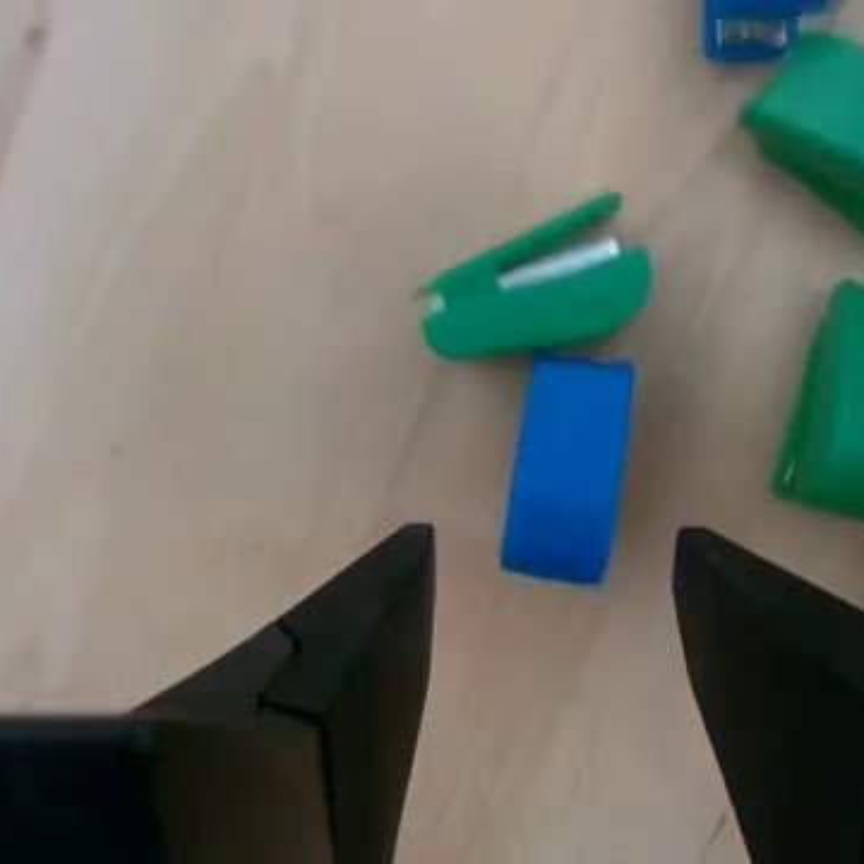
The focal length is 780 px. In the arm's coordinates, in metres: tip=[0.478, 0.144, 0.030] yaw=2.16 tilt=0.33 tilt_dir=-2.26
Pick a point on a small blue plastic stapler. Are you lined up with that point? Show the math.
Small blue plastic stapler: pixel (570, 469)
Going straight down, the gripper lands at: (565, 544)
Error right in the picture ≈ 0.001 m
Error up in the picture ≈ 0.012 m
Picture right, in the arm's axes = (cos(yaw), sin(yaw)) = (cos(2.16), sin(2.16)) = (-0.556, 0.831)
Picture up, in the arm's axes = (-sin(yaw), cos(yaw)) = (-0.831, -0.556)
Move = error right × picture right + error up × picture up = 0.001 × (-0.556, 0.831) + 0.012 × (-0.831, -0.556) = (-0.011, -0.006) m
Target = tip + move = (0.478, 0.144) + (-0.011, -0.006) = (0.467, 0.138) m
Distance to move = √((-0.011)² + (-0.006)²) = 0.013 m
Lined up (within 0.02 m)? 0.013 < 0.02, so yes
